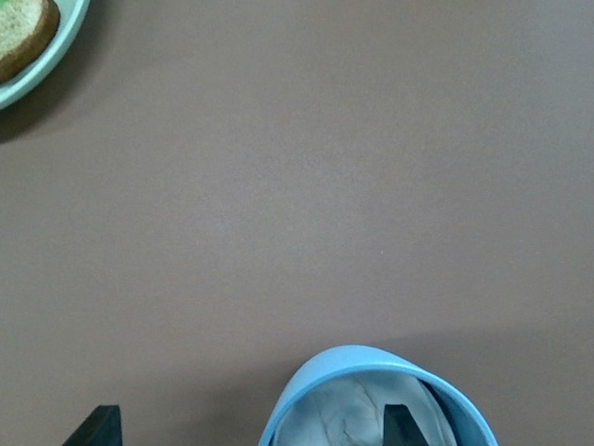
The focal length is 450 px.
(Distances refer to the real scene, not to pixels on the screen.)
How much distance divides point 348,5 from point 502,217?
146 millimetres

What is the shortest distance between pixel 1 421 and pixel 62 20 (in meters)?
0.229

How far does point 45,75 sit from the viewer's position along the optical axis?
0.238 m

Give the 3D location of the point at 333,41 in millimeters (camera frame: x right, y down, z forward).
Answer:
(20, -102, 256)

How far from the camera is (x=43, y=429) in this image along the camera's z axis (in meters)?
0.233

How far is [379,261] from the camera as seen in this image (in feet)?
0.792

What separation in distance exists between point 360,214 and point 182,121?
0.113m

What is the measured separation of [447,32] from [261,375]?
0.215 meters

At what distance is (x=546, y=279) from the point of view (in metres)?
0.239

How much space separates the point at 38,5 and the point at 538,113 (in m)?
0.279

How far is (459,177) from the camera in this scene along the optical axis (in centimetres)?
24.6

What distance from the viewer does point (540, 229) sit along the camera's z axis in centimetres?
24.2

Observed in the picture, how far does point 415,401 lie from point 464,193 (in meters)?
0.118

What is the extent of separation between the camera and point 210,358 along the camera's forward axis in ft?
0.776

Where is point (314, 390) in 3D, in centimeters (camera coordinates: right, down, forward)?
(0.7, 6.8, 17.9)

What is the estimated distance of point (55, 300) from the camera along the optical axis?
242mm

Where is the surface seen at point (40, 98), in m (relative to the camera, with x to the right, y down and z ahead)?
(-0.148, -0.072, 0.255)

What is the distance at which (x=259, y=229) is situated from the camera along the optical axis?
0.244m
